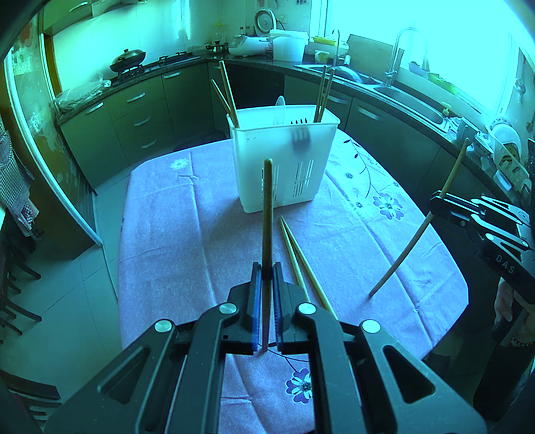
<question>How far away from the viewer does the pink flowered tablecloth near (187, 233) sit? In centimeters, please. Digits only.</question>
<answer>31.6</answer>
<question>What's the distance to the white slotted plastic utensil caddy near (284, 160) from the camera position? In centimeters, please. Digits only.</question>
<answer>27.0</answer>
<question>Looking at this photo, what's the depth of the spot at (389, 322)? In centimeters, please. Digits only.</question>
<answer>22.8</answer>
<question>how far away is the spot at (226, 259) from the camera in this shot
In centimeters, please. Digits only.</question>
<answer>29.2</answer>
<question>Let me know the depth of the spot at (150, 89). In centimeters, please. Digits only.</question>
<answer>115.4</answer>
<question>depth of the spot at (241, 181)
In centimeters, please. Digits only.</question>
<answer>28.5</answer>
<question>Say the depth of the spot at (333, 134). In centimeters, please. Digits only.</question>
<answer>25.5</answer>
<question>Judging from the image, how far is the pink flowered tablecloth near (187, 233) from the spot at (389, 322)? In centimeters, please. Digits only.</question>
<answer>34.0</answer>
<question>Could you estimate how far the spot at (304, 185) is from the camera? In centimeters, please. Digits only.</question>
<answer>32.4</answer>
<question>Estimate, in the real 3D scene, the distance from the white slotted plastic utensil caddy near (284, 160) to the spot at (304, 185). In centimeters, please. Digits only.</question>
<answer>6.9</answer>
